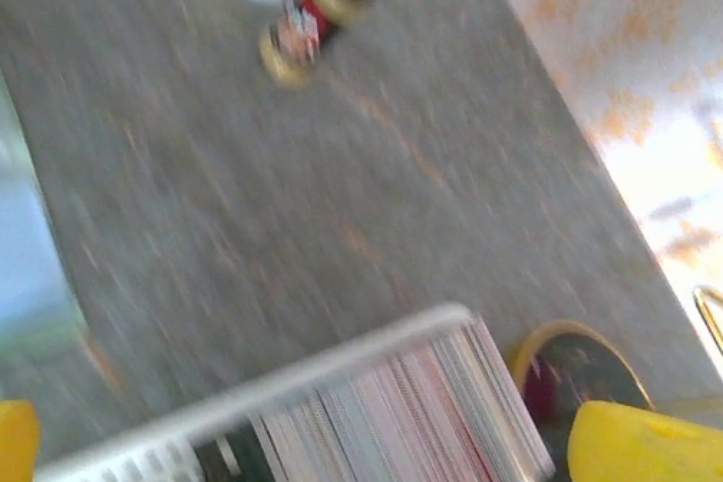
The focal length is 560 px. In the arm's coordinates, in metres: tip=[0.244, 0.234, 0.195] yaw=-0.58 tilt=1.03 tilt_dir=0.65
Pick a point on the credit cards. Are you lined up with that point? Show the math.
Credit cards: pixel (393, 431)
Going straight down, the gripper lands at: (96, 478)
Error right in the picture ≈ 0.116 m
Error up in the picture ≈ 0.021 m
Picture right, in the arm's axes = (cos(yaw), sin(yaw)) = (cos(-0.58), sin(-0.58)) = (0.836, -0.548)
Picture up, in the arm's axes = (-sin(yaw), cos(yaw)) = (0.548, 0.836)
Move = error right × picture right + error up × picture up = 0.116 × (0.836, -0.548) + 0.021 × (0.548, 0.836) = (0.108, -0.046) m
Goal = tip + move = (0.244, 0.234) + (0.108, -0.046) = (0.352, 0.188) m
Distance to move = √(0.108² + (-0.046)²) = 0.117 m
Lined up (within 0.02 m)? 0.117 ≥ 0.02, so no
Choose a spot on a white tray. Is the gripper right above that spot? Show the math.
White tray: pixel (271, 383)
Going straight down, the gripper lands at: (96, 478)
Error right in the picture ≈ 0.063 m
Error up in the picture ≈ 0.040 m
Picture right, in the arm's axes = (cos(yaw), sin(yaw)) = (cos(-0.58), sin(-0.58)) = (0.836, -0.548)
Picture up, in the arm's axes = (-sin(yaw), cos(yaw)) = (0.548, 0.836)
Move = error right × picture right + error up × picture up = 0.063 × (0.836, -0.548) + 0.040 × (0.548, 0.836) = (0.075, -0.001) m
Goal = tip + move = (0.244, 0.234) + (0.075, -0.001) = (0.319, 0.233) m
Distance to move = √(0.075² + (-0.001)²) = 0.075 m
Lined up (within 0.02 m)? 0.075 ≥ 0.02, so no
